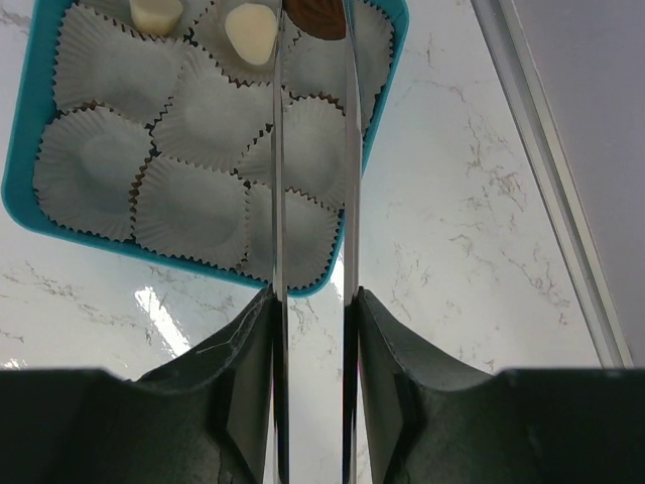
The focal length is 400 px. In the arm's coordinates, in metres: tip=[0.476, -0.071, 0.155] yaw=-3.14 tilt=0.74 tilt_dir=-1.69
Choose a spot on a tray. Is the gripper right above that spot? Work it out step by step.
Tray: pixel (34, 106)
Where the gripper would land: (298, 255)
Gap right in the picture: about -0.142 m
Gap up in the picture: about 0.085 m
Picture right, in the arm's axes = (cos(yaw), sin(yaw)) = (cos(-3.14), sin(-3.14)) = (-1.000, -0.002)
Picture up, in the arm's axes = (-sin(yaw), cos(yaw)) = (0.002, -1.000)
Move = gap right * picture right + gap up * picture up = -0.142 * (-1.000, -0.002) + 0.085 * (0.002, -1.000) = (0.142, -0.085) m
New position = tip + move = (0.476, -0.071) + (0.142, -0.085) = (0.618, -0.156) m
Distance to move = sqrt(0.142^2 + (-0.085)^2) = 0.165 m
Lined up (within 0.02 m)? 0.165 >= 0.02, so no
